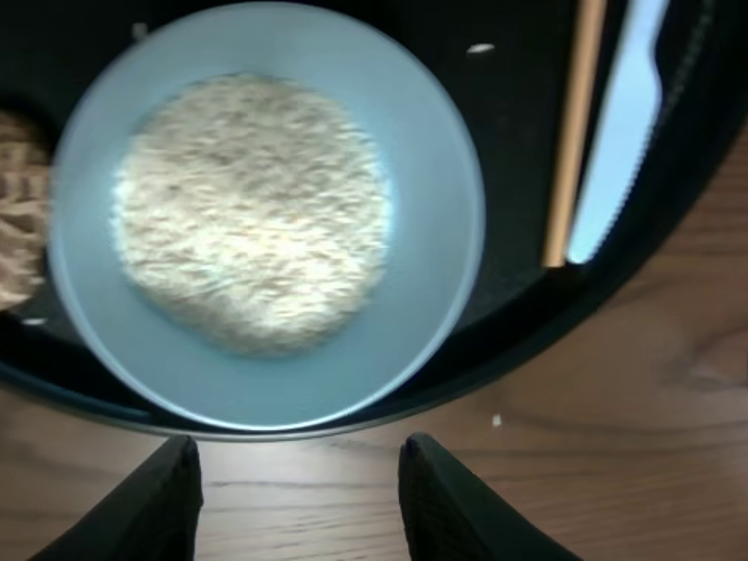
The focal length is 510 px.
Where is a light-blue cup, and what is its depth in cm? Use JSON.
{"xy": [399, 95], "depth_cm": 14.7}
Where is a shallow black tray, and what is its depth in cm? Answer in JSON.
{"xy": [14, 53], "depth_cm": 15.9}
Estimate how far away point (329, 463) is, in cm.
22.2
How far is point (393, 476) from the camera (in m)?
0.228
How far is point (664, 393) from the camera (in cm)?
23.7
